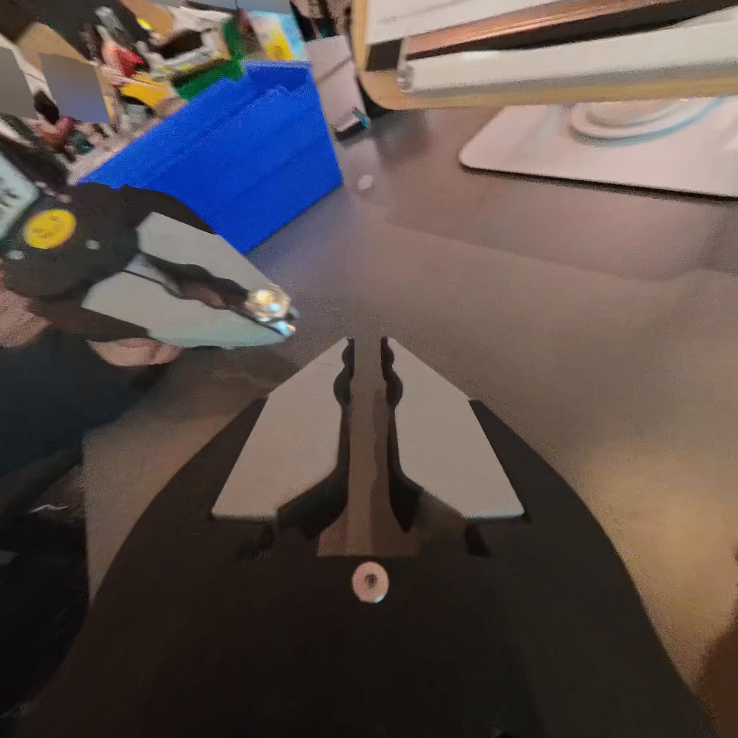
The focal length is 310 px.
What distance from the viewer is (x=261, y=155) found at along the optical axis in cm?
29.4

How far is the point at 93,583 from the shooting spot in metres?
0.197

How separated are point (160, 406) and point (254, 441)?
0.237m

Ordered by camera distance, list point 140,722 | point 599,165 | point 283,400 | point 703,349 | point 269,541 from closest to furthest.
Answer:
point 140,722, point 269,541, point 283,400, point 703,349, point 599,165

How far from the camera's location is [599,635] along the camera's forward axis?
0.044m

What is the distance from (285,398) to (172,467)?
18.4cm

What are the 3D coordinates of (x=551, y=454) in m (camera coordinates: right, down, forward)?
(0.085, 0.040, 0.145)

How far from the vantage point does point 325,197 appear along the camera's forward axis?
0.355 meters

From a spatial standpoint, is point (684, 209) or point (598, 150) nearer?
point (684, 209)

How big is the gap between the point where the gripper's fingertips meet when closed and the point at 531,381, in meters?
0.090

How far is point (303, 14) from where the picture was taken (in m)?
3.643

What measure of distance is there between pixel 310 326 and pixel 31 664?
0.355m

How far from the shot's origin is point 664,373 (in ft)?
0.475

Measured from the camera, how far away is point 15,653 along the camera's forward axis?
0.824ft

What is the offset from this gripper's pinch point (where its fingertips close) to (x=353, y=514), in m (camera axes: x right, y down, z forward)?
(-0.008, 0.090, 0.009)

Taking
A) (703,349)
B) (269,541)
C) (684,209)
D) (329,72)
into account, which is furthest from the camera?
(329,72)

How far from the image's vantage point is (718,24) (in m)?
0.110

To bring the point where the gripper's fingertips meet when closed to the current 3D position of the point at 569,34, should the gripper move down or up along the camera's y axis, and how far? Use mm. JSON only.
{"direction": "up", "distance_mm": 145}

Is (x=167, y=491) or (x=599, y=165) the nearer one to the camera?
(x=167, y=491)

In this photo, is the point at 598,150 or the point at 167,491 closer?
the point at 167,491

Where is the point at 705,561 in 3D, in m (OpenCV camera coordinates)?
(0.120, 0.069, 0.111)

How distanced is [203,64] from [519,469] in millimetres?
1150

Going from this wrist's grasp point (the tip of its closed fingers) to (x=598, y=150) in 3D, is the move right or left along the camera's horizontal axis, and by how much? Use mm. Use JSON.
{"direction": "right", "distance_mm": 171}

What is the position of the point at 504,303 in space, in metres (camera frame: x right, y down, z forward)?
(0.085, -0.041, 0.196)

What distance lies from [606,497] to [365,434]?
0.115 m

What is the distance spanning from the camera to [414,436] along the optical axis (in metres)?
0.083

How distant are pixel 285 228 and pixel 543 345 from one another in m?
0.299
